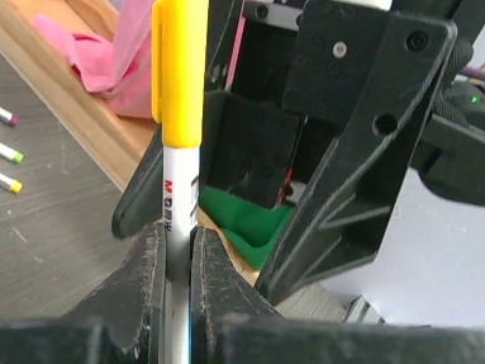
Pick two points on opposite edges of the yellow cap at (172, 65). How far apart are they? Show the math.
Physical size ≈ 1.4 cm
Opposite edges: (152, 64), (205, 67)
Size in the image = √((205 − 152)² + (67 − 64)²) = 53 px
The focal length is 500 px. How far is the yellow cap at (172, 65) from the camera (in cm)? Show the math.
Depth = focal length × physical size ÷ size in the image = 500 × 1.4 ÷ 53 = 13.2 cm
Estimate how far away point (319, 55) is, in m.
0.211
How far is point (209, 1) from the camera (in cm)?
21.6
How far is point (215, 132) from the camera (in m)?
0.242
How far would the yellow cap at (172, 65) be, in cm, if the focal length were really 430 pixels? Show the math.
Depth = focal length × physical size ÷ size in the image = 430 × 1.4 ÷ 53 = 11.4 cm
